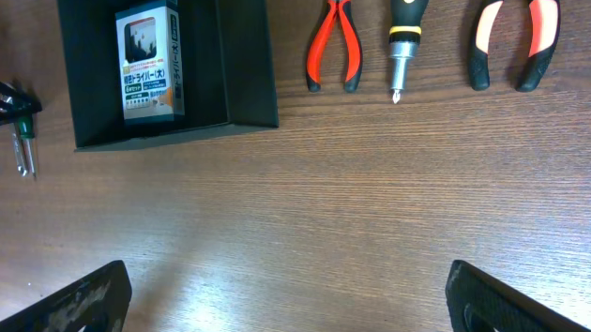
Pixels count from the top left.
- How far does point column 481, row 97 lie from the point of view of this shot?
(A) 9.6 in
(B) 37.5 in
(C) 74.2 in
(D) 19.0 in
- A
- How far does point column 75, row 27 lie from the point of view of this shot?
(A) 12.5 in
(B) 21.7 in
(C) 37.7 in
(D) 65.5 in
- A
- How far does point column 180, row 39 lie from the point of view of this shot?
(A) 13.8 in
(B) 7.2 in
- A
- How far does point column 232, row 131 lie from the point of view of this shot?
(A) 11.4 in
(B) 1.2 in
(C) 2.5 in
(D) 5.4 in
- A
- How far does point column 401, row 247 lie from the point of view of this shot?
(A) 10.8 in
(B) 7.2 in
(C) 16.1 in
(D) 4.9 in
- A
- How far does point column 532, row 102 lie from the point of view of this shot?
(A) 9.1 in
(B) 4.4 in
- A
